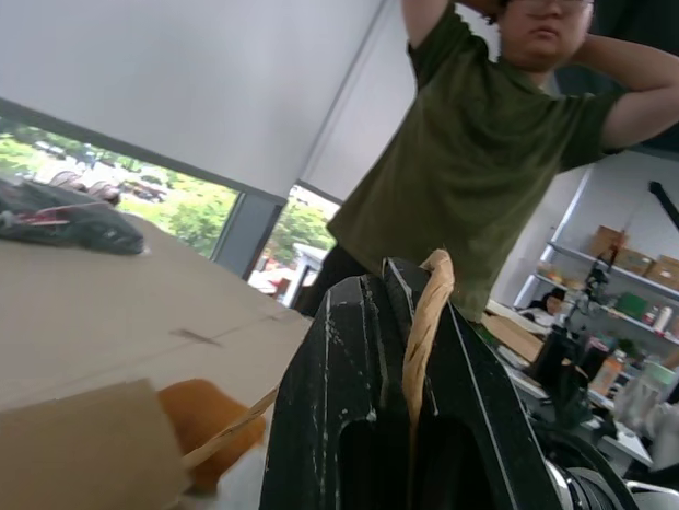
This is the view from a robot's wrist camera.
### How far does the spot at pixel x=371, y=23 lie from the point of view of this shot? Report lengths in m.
1.468

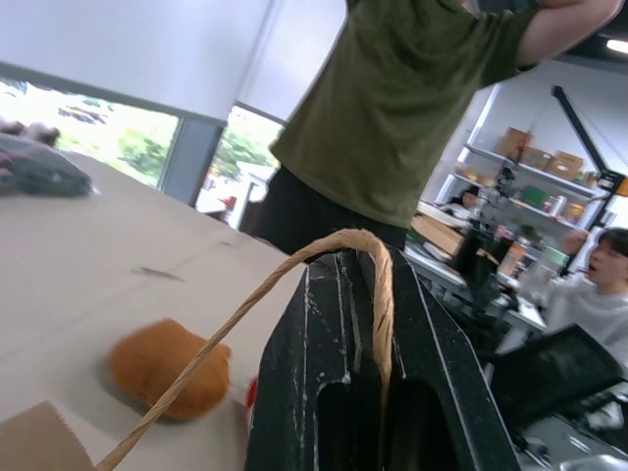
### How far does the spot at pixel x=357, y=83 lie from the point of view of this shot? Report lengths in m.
0.879

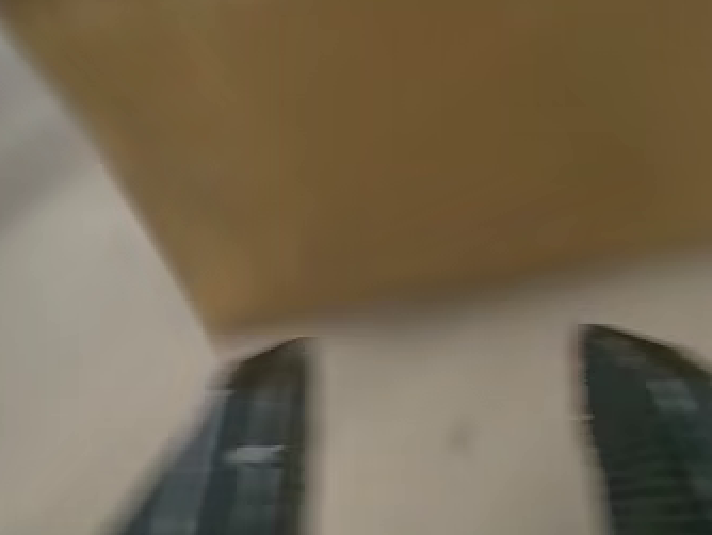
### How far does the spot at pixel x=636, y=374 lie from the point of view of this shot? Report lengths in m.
0.082

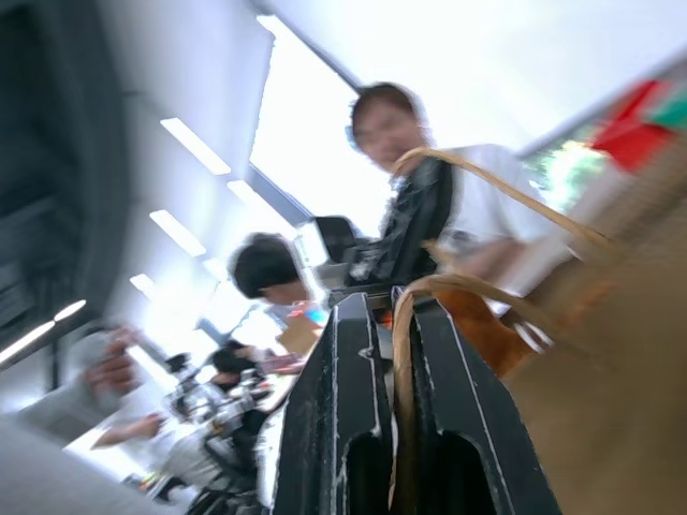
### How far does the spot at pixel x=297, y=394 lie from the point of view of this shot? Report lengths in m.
0.070

